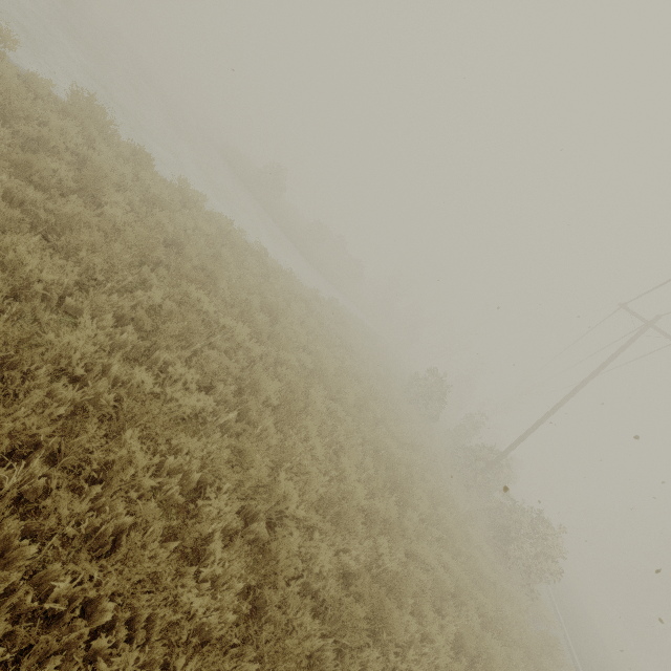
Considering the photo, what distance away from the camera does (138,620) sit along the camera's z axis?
9.05ft

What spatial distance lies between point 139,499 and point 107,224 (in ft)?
14.7

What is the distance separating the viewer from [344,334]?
15734 millimetres

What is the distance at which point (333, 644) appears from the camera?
403 cm

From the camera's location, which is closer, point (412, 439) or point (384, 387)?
point (412, 439)

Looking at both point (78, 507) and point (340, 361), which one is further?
point (340, 361)

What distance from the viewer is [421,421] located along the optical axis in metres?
18.8

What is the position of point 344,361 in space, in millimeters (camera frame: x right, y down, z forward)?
(357, 1029, 13438)

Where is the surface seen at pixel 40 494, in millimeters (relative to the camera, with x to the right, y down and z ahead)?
(-2448, 1318, 2783)

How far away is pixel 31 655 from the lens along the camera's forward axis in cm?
218

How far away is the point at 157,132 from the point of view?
47.5 ft

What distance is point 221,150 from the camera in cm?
2614

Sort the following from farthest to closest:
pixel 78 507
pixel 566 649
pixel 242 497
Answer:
pixel 566 649 → pixel 242 497 → pixel 78 507

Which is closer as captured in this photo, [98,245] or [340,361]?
[98,245]

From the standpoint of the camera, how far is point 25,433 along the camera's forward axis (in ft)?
8.66

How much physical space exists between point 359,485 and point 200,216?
8723 millimetres

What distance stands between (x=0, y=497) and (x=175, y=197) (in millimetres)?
8849

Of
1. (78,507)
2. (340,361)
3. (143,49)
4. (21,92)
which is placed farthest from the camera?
(143,49)
